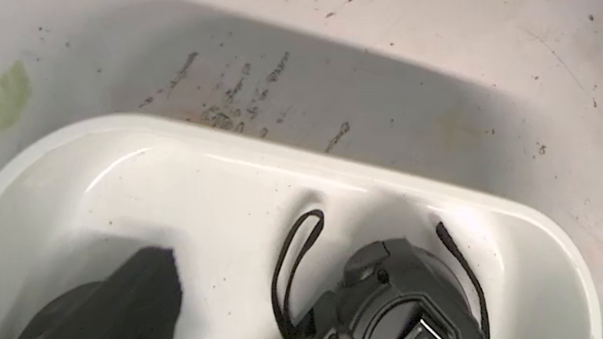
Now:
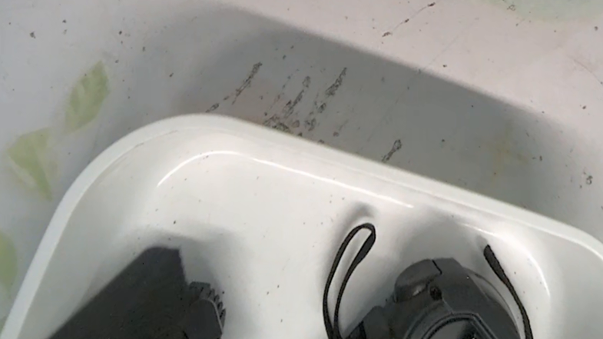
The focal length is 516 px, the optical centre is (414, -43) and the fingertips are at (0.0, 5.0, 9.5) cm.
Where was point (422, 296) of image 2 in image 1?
[370, 281]
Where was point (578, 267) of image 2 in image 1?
[530, 241]
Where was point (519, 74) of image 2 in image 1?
[469, 48]
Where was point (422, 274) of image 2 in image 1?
[371, 257]
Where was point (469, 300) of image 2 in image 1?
[418, 281]
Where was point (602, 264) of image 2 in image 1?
[552, 240]
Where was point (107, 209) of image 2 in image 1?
[33, 214]
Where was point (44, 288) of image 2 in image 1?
out of view
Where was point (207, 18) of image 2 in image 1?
[136, 8]
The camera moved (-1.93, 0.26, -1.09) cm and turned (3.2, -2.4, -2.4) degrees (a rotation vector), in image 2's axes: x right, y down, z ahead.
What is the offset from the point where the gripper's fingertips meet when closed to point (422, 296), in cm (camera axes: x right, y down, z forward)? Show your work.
In image 1: (370, 281)
Lens distortion: small
Corrected for the turn = (370, 281) rotated by (-3.2, 2.4, 2.4) degrees = (376, 320)
Shift in x = 376 - 422 = -46 px
Pixels from centre = 376 - 414 = -38 px
Depth = (focal length * move right - pixels from centre * move ahead) / shift = (516 * (-1.93) - (-38) * (-1.09)) / (-46) = (-995.88 - 41.42) / (-46) = -1037.3 / (-46) = 22.6 cm
Right of the camera ~ 0.4 cm
Down from the camera ~ 13.8 cm
Offset = (right, down, depth) - fingertips = (0.4, 13.8, 22.6) - (0.0, 5.0, 9.5) = (0.4, 8.8, 13.1) cm
Between the fingers? no
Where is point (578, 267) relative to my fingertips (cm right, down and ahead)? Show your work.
In image 1: (530, 241)
Lens distortion: small
Corrected for the turn = (530, 241) rotated by (-3.2, 2.4, 2.4) degrees = (544, 288)
Shift in x = 544 - 578 = -34 px
Pixels from centre = 544 - 414 = 130 px
Depth = (focal length * move right - pixels from centre * move ahead) / shift = (516 * (-1.93) - 130 * (-1.09)) / (-34) = (-995.88 - (-141.7)) / (-34) = -854.18 / (-34) = 25.1 cm
Right of the camera ~ 8.0 cm
Down from the camera ~ 14.1 cm
Offset = (right, down, depth) - fingertips = (8.0, 14.1, 25.1) - (0.0, 5.0, 9.5) = (8.0, 9.1, 15.6) cm
Between the fingers? no
